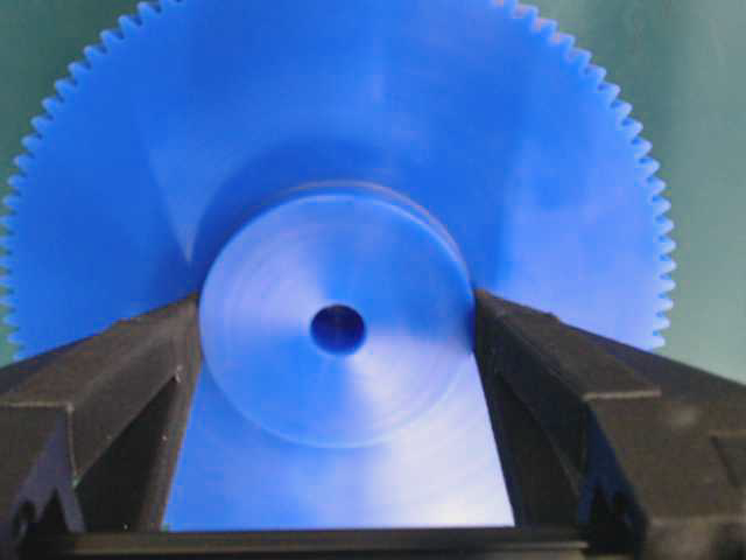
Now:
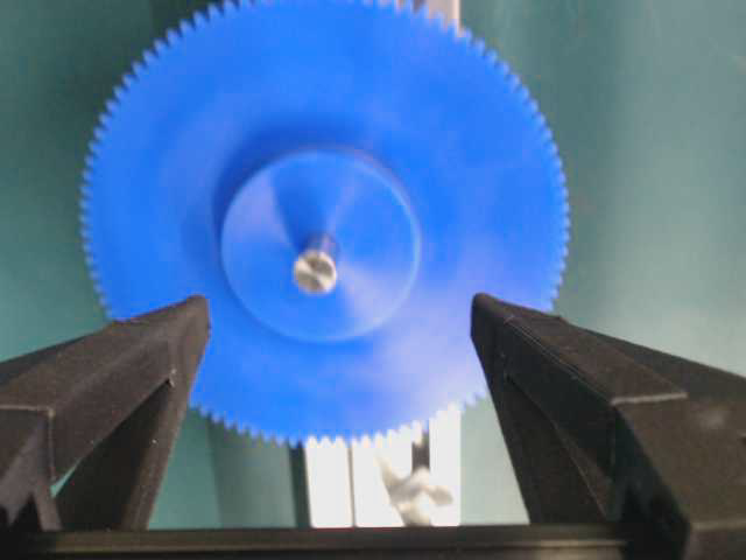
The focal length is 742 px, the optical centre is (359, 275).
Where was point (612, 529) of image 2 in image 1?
on the gripper
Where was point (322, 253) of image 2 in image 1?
moved
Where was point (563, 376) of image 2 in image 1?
on the gripper
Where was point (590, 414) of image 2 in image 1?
on the gripper
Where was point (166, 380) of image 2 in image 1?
on the gripper
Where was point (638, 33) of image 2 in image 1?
[695, 41]
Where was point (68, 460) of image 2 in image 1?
on the gripper
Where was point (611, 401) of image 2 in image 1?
on the gripper
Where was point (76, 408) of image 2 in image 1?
on the gripper
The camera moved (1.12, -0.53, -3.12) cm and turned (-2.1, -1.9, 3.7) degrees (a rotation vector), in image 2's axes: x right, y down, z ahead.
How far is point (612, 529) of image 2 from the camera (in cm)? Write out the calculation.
In image 1: it moves with the camera, so can't triangulate
Estimated depth ≈ 9.4 cm
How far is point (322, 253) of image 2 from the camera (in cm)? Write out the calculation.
In image 1: it moved, so can't triangulate
Estimated depth ≈ 20.7 cm
